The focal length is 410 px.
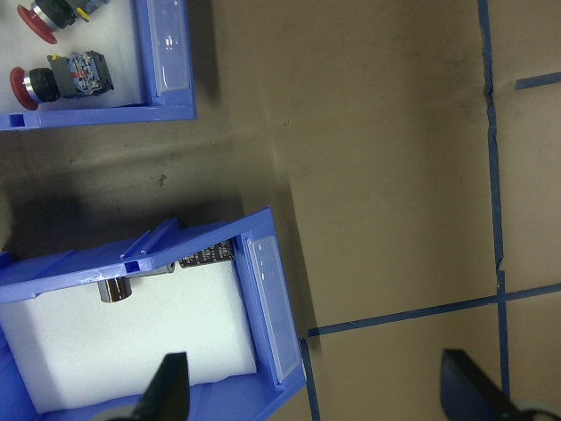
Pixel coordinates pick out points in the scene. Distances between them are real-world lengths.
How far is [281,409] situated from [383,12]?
46.3 centimetres

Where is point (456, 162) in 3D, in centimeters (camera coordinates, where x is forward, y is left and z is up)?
(44.2, -18.9, 5.1)

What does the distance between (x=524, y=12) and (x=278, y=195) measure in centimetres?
30.9

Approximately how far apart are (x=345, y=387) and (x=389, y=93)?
0.35 metres

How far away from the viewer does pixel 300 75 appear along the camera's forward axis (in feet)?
1.37

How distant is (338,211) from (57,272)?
0.27m

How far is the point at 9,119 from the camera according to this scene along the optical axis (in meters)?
0.29

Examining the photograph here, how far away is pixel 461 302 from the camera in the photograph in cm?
48.0

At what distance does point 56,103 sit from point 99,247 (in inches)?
5.93

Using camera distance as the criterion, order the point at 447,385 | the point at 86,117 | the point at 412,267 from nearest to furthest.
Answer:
the point at 447,385, the point at 86,117, the point at 412,267

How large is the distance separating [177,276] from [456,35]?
14.82 inches

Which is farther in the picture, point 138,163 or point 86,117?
point 138,163

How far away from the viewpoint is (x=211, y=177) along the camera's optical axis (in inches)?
17.25

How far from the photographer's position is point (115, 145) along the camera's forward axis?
429 mm

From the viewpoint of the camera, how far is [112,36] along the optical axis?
393 millimetres

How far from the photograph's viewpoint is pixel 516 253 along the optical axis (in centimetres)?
46.7

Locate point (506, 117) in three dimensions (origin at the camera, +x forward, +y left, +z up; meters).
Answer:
(0.432, -0.238, 0.098)

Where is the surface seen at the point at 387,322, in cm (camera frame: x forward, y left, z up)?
(48.2, -12.5, -13.1)

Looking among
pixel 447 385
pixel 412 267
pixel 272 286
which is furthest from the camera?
pixel 412 267

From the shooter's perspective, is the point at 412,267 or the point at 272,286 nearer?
the point at 272,286

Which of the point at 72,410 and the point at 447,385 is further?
the point at 72,410

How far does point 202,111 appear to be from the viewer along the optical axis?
1.388 ft

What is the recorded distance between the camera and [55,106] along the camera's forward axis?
396mm
